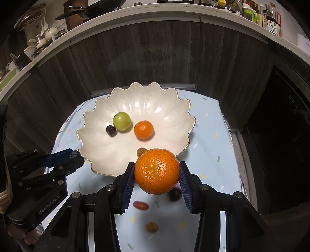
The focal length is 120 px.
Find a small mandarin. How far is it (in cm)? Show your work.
Location: (143, 129)
Opposite edges: (134, 134), (153, 126)
Apparent size = √((153 - 134)² + (134 - 126)²) = 21 px
True size ≈ 4.7 cm
Depth = focal length · true size / apparent size = 120 · 4.7 / 21 = 26.9 cm
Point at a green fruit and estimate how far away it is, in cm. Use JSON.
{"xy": [121, 121], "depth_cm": 29.2}
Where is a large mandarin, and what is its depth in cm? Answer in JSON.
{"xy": [157, 170], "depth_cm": 9.5}
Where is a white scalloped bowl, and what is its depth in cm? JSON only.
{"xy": [170, 108], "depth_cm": 32.4}
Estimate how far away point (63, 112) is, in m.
0.72
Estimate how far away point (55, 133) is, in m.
0.68
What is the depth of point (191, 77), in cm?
50.7
